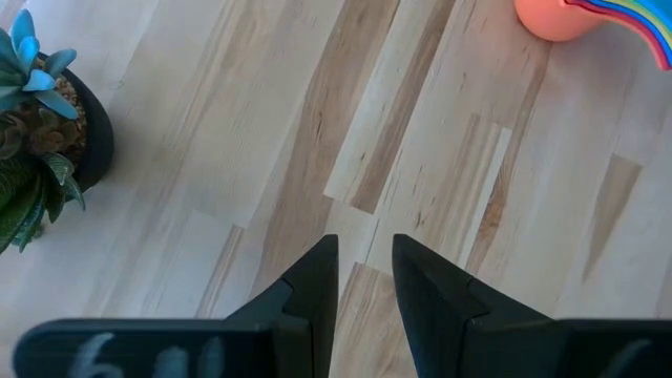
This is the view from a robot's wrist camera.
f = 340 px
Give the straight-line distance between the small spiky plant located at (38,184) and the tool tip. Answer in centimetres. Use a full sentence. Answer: From the fingertips, the distance to the small spiky plant located at (38,184) comes to 18.3 cm.
